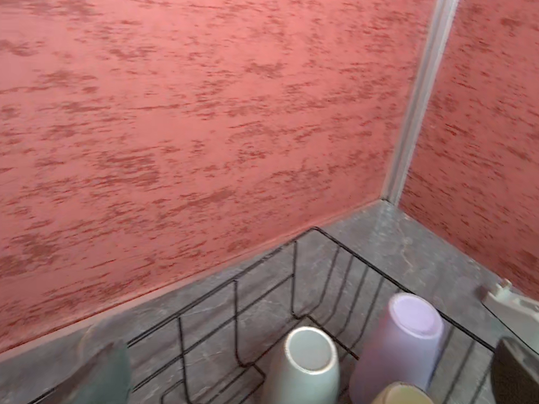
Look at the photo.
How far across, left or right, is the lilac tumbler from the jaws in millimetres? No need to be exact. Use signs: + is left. -98
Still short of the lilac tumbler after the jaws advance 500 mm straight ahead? no
